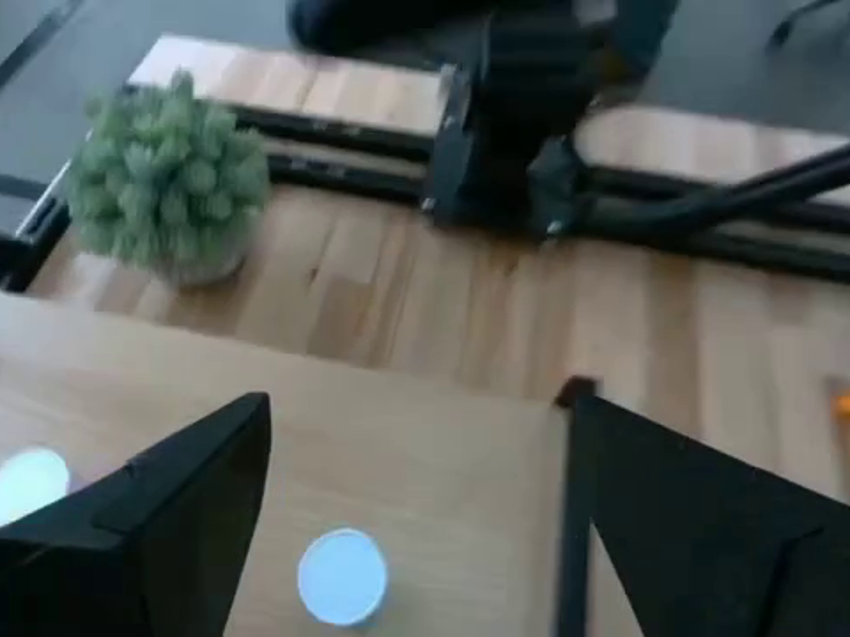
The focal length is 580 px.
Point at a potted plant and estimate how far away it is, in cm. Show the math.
Pixel: (167, 177)
Edges: (138, 263), (199, 99)
Span in pixels = √((199 − 138)² + (263 − 99)²) = 175 px
Actual span ≈ 12.1 cm
Distance = focal length × actual span ÷ span in pixels = 580 × 12.1 ÷ 175 = 40.1 cm
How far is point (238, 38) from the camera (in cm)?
198.6
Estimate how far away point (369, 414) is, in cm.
25.4
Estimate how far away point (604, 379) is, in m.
0.421
